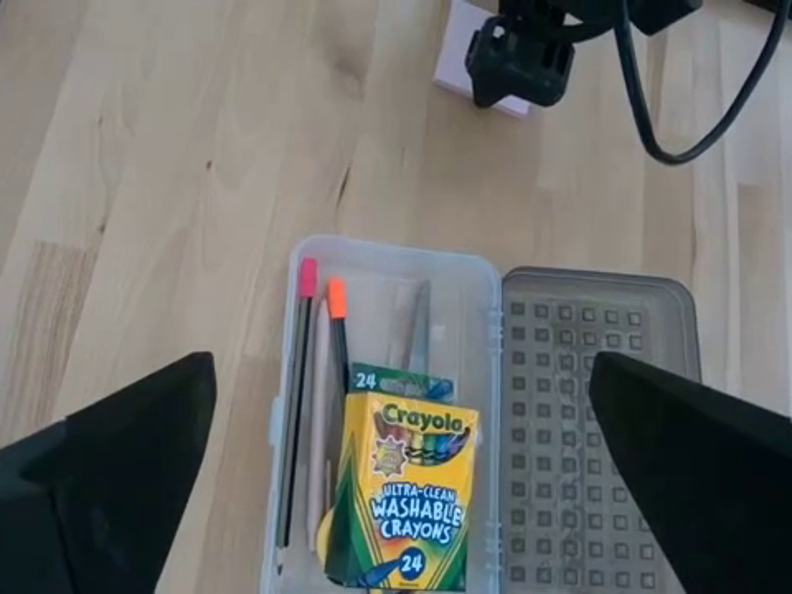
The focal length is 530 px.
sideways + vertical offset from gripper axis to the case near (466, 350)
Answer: right 2.5 inches and down 3.8 inches
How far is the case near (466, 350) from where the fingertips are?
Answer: ~9.7 inches
